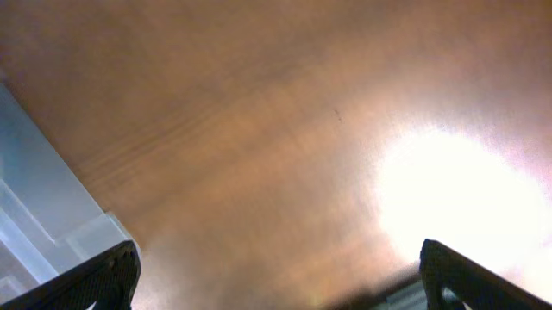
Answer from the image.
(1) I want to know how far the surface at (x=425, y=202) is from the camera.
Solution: 361mm
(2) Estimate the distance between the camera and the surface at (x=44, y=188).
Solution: 348mm
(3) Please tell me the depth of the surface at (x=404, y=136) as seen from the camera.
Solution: 345mm
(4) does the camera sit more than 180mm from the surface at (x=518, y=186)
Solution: yes
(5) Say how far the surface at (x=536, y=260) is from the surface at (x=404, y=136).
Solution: 259mm
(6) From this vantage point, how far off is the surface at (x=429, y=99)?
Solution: 337mm
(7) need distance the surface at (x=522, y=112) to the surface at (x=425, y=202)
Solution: 160mm
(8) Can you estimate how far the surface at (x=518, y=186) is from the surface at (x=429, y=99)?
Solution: 169mm
